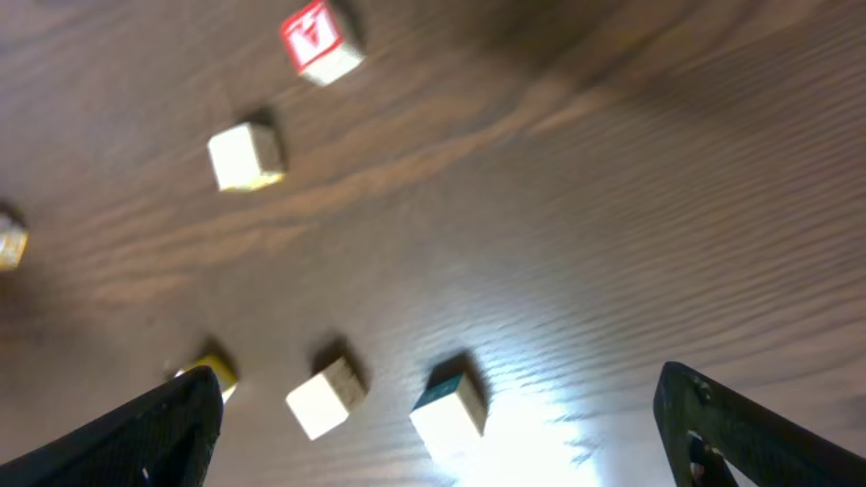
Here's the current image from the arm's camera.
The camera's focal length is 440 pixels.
Is the block at (326, 398) narrower than a width of 2 centimeters? Write 1 for yes and 0 for no. -> 0
Considering only the image's vertical axis, to reach the block at (326, 398), which way does the red-faced cube at (317, 33) need to move? -> down
